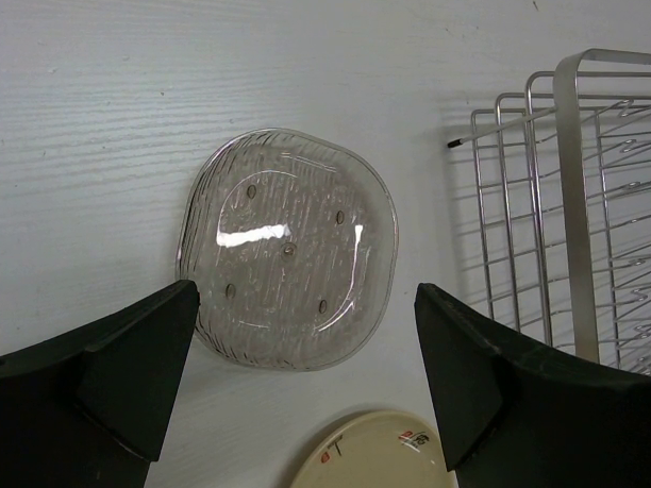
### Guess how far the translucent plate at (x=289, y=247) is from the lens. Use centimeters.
about 27.3 centimeters

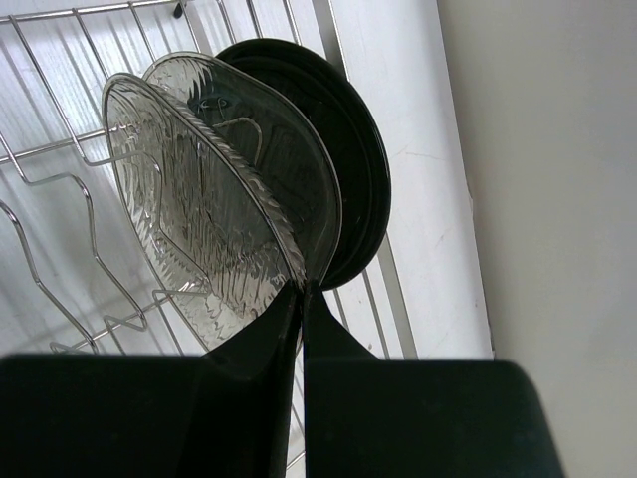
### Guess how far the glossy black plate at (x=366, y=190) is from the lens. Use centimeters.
about 20.0 centimeters

